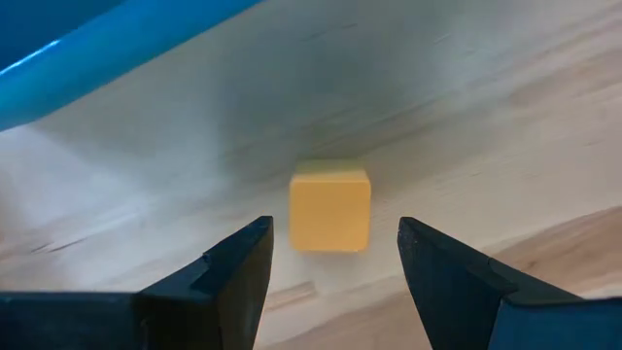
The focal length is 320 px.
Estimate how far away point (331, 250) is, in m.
0.122
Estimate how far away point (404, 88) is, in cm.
13.2
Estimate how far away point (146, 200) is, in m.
0.149
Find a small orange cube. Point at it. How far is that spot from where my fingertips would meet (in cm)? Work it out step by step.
Where the fingertips would meet: at (342, 233), depth: about 11.0 cm
Small orange cube: at (330, 208), depth: about 11.7 cm
Forward = object depth - fingertip depth = 11.7 - 11.0 = 0.7 cm
Right of the fingertips: about -0.4 cm
Down from the fingertips: about -0.8 cm
Straight-line distance = sqrt(forward^2 + right^2 + down^2) = sqrt(0.7^2 + (-0.4)^2 + (-0.8)^2) = 1.1 cm
